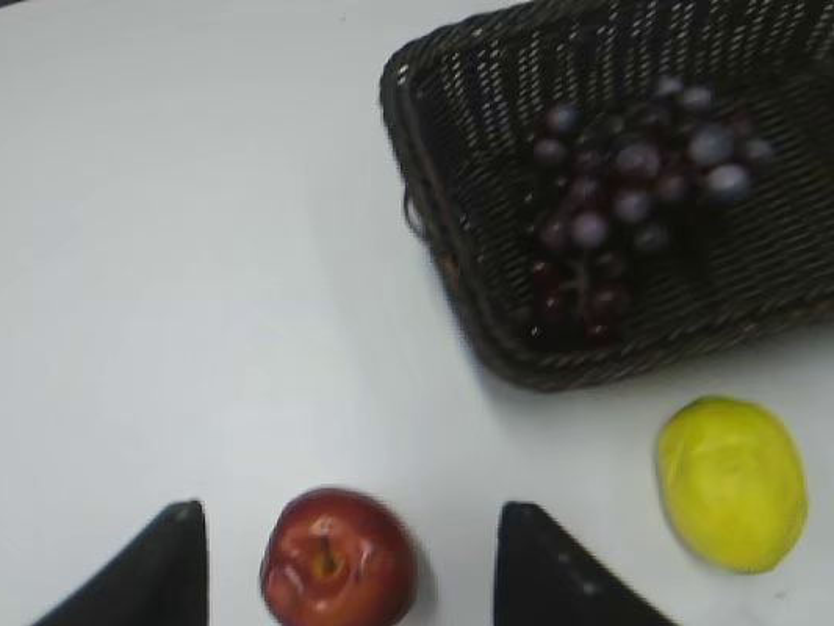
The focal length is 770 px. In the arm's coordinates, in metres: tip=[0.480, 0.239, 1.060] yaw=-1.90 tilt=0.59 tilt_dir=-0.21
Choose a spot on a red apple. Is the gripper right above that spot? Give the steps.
Red apple: at (338, 572)
Spot straight below the gripper: (383, 542)
Gap right in the image ≈ -0.019 m
Gap up in the image ≈ -0.012 m
Image right, in the arm's axes = (cos(yaw), sin(yaw)) = (cos(-1.90), sin(-1.90)) = (-0.323, -0.946)
Image up, in the arm's axes = (-sin(yaw), cos(yaw)) = (0.946, -0.323)
Move = gap right × image right + gap up × image up = -0.019 × (-0.323, -0.946) + (-0.012) × (0.946, -0.323) = (-0.005, 0.022) m
Goal = tip + move = (0.480, 0.239) + (-0.005, 0.022) = (0.475, 0.261) m
Length of the move = √((-0.005)² + 0.022²) = 0.023 m
Lined up (within 0.02 m)? 0.023 ≥ 0.02, so no
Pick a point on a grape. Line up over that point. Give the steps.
Grape: at (711, 147)
Spot straight below the gripper: (383, 542)
Gap right in the image ≈ 0.181 m
Gap up in the image ≈ 0.213 m
Image right, in the arm's axes = (cos(yaw), sin(yaw)) = (cos(-1.90), sin(-1.90)) = (-0.323, -0.946)
Image up, in the arm's axes = (-sin(yaw), cos(yaw)) = (0.946, -0.323)
Move = gap right × image right + gap up × image up = 0.181 × (-0.323, -0.946) + 0.213 × (0.946, -0.323) = (0.143, -0.240) m
Goal = tip + move = (0.480, 0.239) + (0.143, -0.240) = (0.623, -0.001) m
Length of the move = √(0.143² + (-0.240)²) = 0.279 m
Already lined up (within 0.02 m)? 0.279 ≥ 0.02, so no
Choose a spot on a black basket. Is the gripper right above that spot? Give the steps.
Black basket: at (467, 89)
Spot straight below the gripper: (383, 542)
Gap right in the image ≈ 0.047 m
Gap up in the image ≈ 0.238 m
Image right, in the arm's axes = (cos(yaw), sin(yaw)) = (cos(-1.90), sin(-1.90)) = (-0.323, -0.946)
Image up, in the arm's axes = (-sin(yaw), cos(yaw)) = (0.946, -0.323)
Move = gap right × image right + gap up × image up = 0.047 × (-0.323, -0.946) + 0.238 × (0.946, -0.323) = (0.210, -0.121) m
Goal = tip + move = (0.480, 0.239) + (0.210, -0.121) = (0.690, 0.118) m
Length of the move = √(0.210² + (-0.121)²) = 0.242 m
Lined up (within 0.02 m)? 0.242 ≥ 0.02, so no
